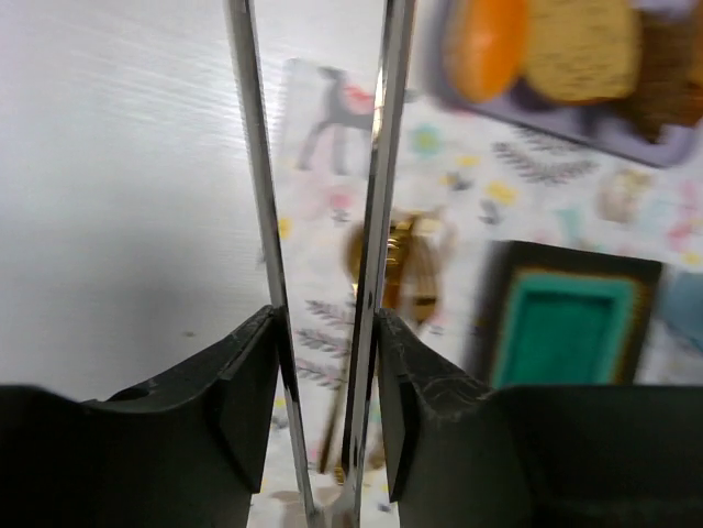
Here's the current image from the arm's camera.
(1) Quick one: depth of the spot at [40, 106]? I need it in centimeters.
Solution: Looks like 23.1 centimetres.
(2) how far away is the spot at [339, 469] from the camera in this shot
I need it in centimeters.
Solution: Somewhere near 35.2 centimetres.
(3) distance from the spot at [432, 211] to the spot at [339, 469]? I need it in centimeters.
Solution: Looks like 22.1 centimetres.
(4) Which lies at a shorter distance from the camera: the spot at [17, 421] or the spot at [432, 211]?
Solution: Closer: the spot at [17, 421]
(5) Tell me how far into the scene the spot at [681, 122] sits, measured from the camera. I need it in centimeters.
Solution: Looks like 34.7 centimetres.
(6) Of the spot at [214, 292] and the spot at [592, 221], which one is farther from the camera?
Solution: The spot at [592, 221] is the more distant one.
